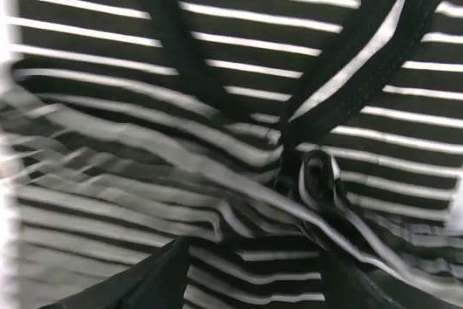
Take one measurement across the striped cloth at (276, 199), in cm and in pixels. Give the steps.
Actual size ~ 20.6 cm
Endpoints: (17, 199), (451, 199)
Size in the image = 451 - 17 = 434 px
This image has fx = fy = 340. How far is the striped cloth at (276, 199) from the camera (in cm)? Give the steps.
Distance = focal length * actual size / size in the image = 340 * 20.6 / 434 = 16.1 cm
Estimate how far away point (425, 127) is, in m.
0.143
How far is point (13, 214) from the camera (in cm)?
17.6
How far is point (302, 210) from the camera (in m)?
0.139
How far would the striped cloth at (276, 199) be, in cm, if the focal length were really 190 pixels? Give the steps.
Distance = focal length * actual size / size in the image = 190 * 20.6 / 434 = 9.0 cm
